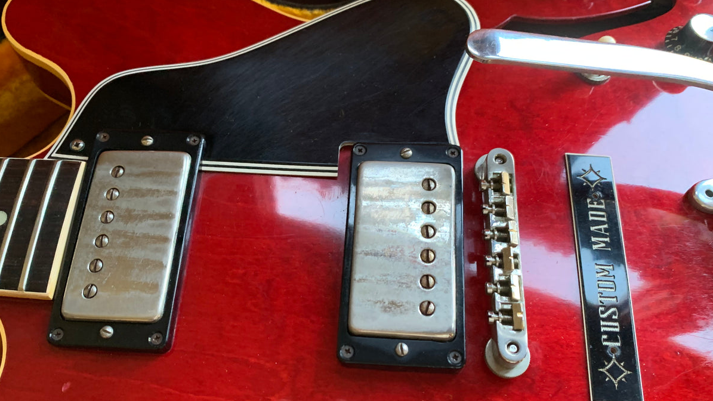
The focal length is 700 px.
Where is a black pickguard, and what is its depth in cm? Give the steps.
Position in the image: (304, 85)
Opposite edges: (66, 133), (463, 51)
Size in pixels = sqrt((463 - 66)^2 + (133 - 51)^2) = 405 px
Physical size: about 17.6 cm
Distance from the camera = focal length * physical size / size in pixels = 700 * 17.6 / 405 = 30.4 cm
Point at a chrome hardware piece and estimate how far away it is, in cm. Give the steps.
Position in the image: (503, 266)
Opposite edges: (494, 148), (510, 376)
Size in pixels = sqrt((510 - 494)^2 + (376 - 148)^2) = 229 px
Physical size: about 8.5 cm
Distance from the camera = focal length * physical size / size in pixels = 700 * 8.5 / 229 = 26.0 cm
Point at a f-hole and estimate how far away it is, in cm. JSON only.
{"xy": [600, 21], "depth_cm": 33.4}
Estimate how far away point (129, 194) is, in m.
0.283
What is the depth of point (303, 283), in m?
0.271
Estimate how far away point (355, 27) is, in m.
0.319
